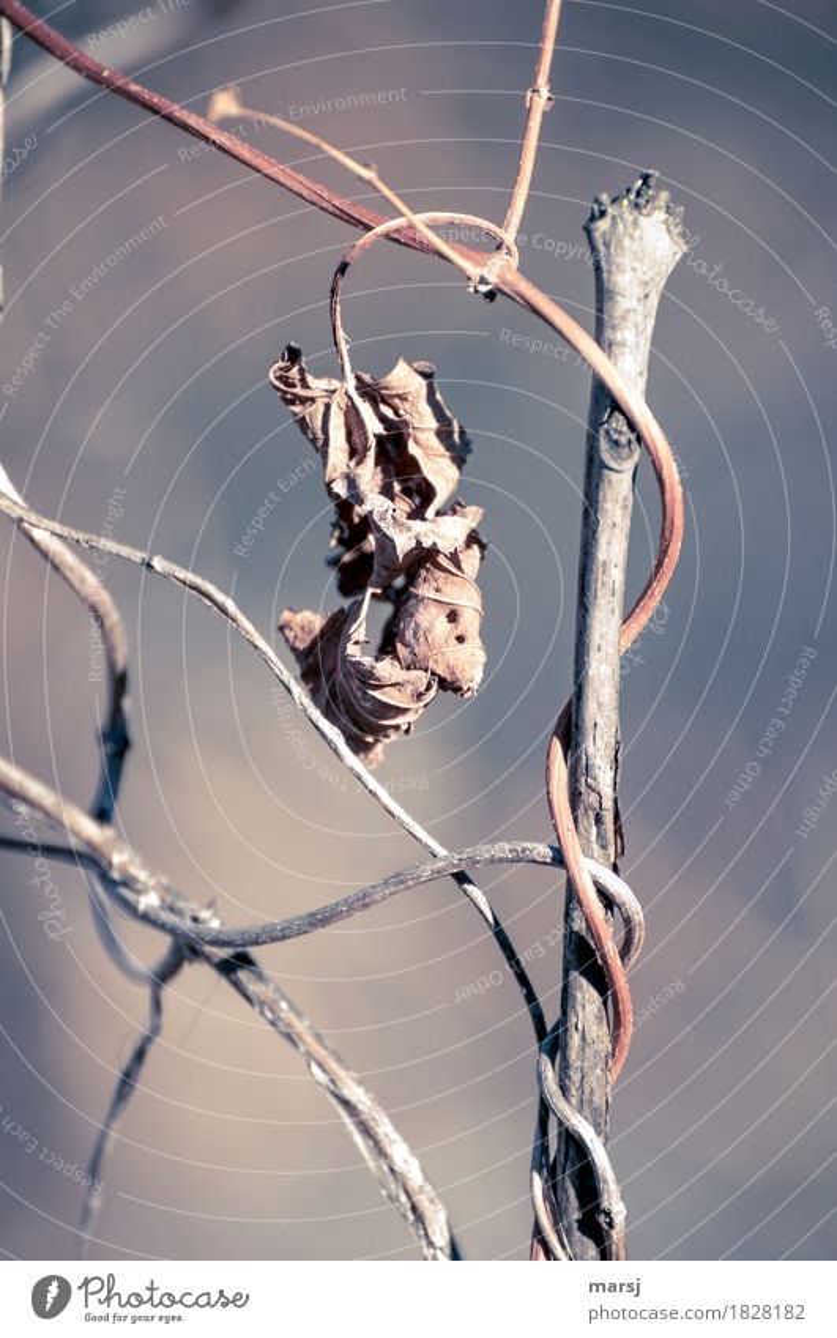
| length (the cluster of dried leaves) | 6.4 cm |
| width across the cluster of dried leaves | 3.5 cm |
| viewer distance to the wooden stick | 27.5 cm |
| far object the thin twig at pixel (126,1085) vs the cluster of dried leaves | The thin twig |
